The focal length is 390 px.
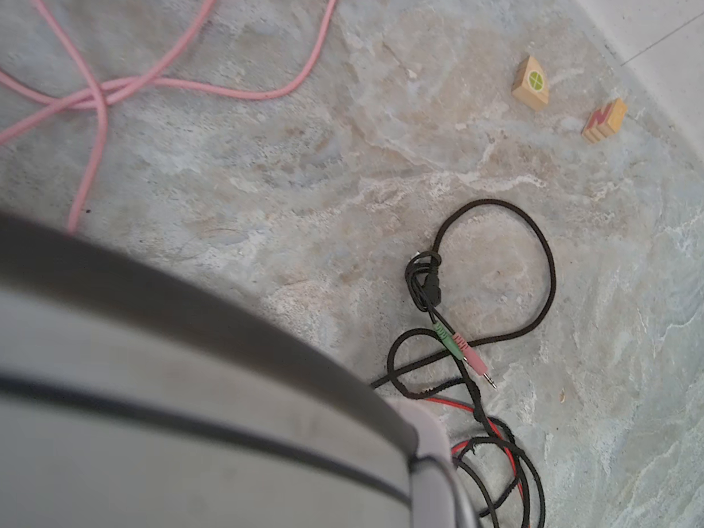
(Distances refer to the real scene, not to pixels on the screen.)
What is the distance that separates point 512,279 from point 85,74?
1.014 feet

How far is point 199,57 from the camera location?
260 millimetres

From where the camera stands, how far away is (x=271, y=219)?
0.867ft

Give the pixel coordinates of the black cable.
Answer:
(552, 268)

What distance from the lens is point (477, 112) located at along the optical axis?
0.318 metres

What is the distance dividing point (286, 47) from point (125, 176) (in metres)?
0.128

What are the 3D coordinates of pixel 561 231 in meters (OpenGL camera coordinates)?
(0.194, 0.027, -0.335)

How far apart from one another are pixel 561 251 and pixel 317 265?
226mm

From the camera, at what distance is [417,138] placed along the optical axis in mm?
300

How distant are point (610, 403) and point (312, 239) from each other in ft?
1.035

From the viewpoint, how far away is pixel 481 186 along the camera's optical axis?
1.029ft

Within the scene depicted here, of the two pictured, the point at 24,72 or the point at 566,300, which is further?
the point at 566,300

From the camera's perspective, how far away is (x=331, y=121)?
28.1 cm

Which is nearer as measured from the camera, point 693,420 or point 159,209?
point 159,209

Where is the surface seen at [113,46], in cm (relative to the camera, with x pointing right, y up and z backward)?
(-13.5, 11.7, -24.7)

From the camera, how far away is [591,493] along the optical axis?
1.065 ft

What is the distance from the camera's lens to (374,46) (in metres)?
0.295

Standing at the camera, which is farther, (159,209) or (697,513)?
(697,513)
